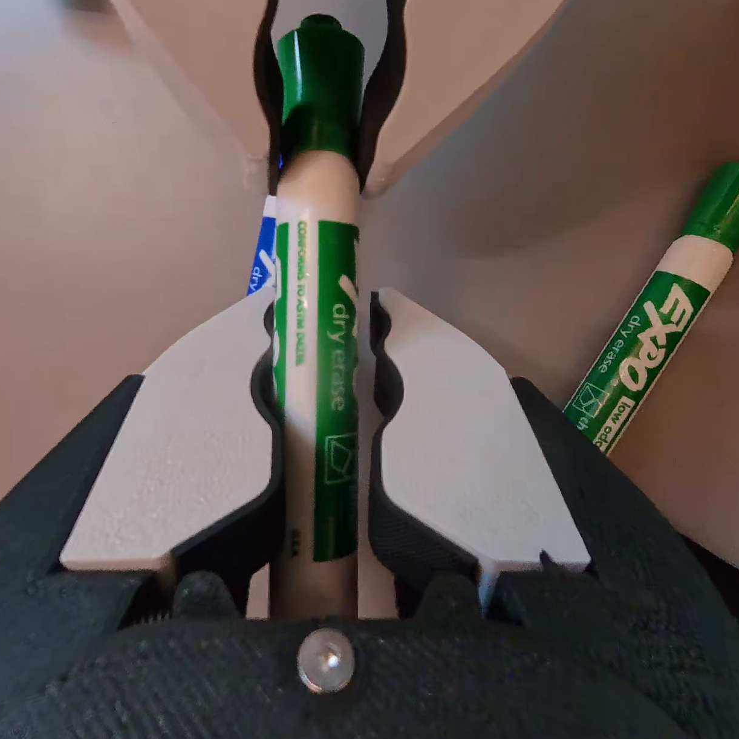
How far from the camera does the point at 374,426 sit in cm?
17.5

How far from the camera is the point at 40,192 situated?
0.494ft

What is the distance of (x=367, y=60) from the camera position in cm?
14.8

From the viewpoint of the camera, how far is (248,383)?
9.2 centimetres

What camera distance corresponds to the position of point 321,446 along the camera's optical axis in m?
0.092

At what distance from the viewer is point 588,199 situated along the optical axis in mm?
162

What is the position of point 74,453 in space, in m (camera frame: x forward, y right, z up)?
(0.076, -0.048, -0.013)

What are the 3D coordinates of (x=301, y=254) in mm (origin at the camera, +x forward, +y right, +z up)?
(90, -14, 22)

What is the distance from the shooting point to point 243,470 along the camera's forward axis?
7.5 cm

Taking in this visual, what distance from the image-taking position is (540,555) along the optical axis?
69 millimetres

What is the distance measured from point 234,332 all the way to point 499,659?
7.6cm

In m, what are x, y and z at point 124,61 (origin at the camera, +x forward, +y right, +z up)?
(0.144, -0.080, 0.101)

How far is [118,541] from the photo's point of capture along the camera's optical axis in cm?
6.4
